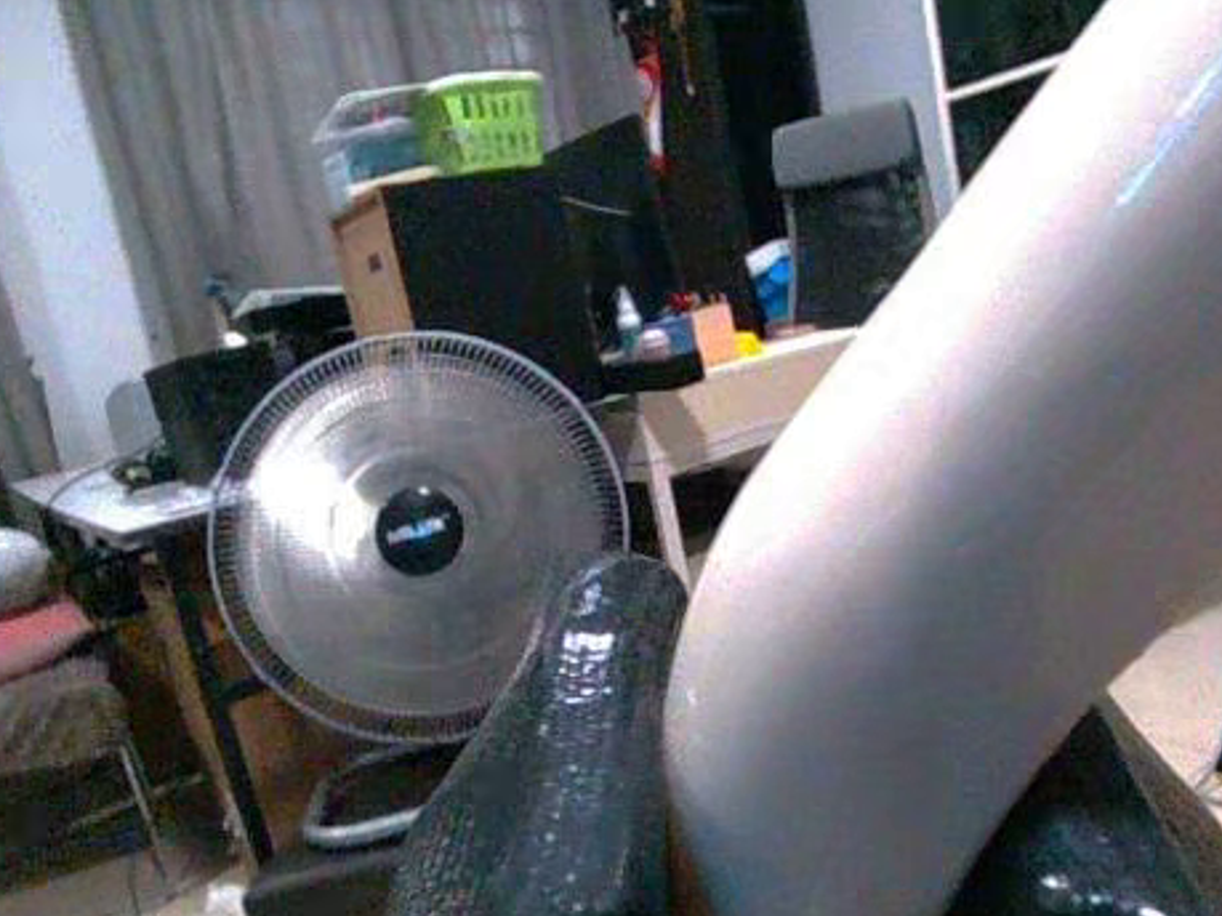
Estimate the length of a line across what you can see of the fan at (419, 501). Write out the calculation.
Actual span ≈ 41.3 cm
Edges: (269, 682), (533, 365)
Span in the image = √((533 − 269)² + (682 − 365)²) = 413 px
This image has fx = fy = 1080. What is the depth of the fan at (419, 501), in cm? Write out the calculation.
Depth = focal length × actual span / span in the image = 1080 × 41.3 / 413 = 108.0 cm
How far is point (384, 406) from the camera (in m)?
1.093
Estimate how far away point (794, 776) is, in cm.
6.0
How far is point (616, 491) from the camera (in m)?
1.132
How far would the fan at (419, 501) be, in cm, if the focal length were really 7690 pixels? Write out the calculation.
Depth = focal length × actual span / span in the image = 7690 × 41.3 / 413 = 769.0 cm
